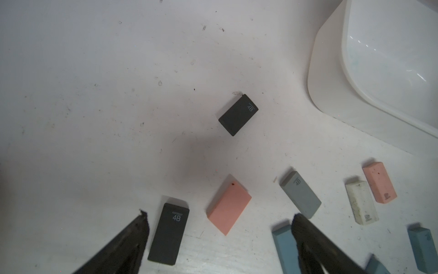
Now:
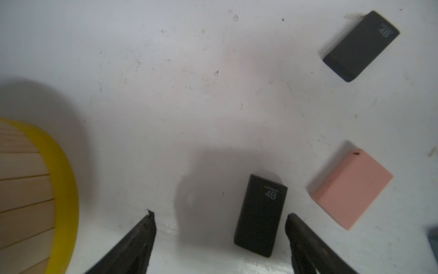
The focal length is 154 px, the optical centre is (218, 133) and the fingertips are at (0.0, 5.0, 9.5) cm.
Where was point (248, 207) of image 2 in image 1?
[159, 229]
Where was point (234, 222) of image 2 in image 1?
[150, 242]
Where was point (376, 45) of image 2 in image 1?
[246, 115]
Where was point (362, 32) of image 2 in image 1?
[238, 106]
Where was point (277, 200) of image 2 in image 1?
[181, 221]
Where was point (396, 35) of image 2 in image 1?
[256, 110]
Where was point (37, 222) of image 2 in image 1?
out of view
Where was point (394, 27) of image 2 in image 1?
[255, 106]
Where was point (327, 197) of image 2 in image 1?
[214, 215]
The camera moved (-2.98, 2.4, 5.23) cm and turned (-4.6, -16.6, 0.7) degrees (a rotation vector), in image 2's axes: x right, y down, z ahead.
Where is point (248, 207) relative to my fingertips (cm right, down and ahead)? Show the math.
Same point in image 1: (159, 229)
Lens distortion: small
Corrected for the turn = (159, 229) rotated by (4.6, 16.6, -0.7) degrees = (209, 208)
Disparity in x = 209 - 248 = -39 px
Pixels from centre = 209 - 218 = -9 px
Depth = (focal length * move right - pixels from centre * move ahead) / disparity = (154 * (-2.98) - (-9) * 5.23) / (-39) = (-458.92 - (-47.07)) / (-39) = -411.85 / (-39) = 10.6 cm
Right of the camera ~ 2.1 cm
Down from the camera ~ 4.7 cm
From the fingertips = (right, down, depth) - fingertips = (2.1, 4.7, 10.6) - (0.0, 5.0, 9.5) = (2.1, -0.3, 1.1) cm
Would closing now pinch that exact spot? maybe
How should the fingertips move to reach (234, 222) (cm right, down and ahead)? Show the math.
Same point in image 1: (150, 242)
Lens distortion: small
Corrected for the turn = (150, 242) rotated by (4.6, 16.6, -0.7) degrees = (202, 218)
Disparity in x = 202 - 234 = -32 px
Pixels from centre = 202 - 218 = -16 px
Depth = (focal length * move right - pixels from centre * move ahead) / disparity = (154 * (-2.98) - (-16) * 5.23) / (-32) = (-458.92 - (-83.68)) / (-32) = -375.24 / (-32) = 11.7 cm
Right of the camera ~ 1.3 cm
Down from the camera ~ 6.3 cm
From the fingertips = (right, down, depth) - fingertips = (1.3, 6.3, 11.7) - (0.0, 5.0, 9.5) = (1.3, 1.3, 2.2) cm
Would closing now pinch that exact spot? no
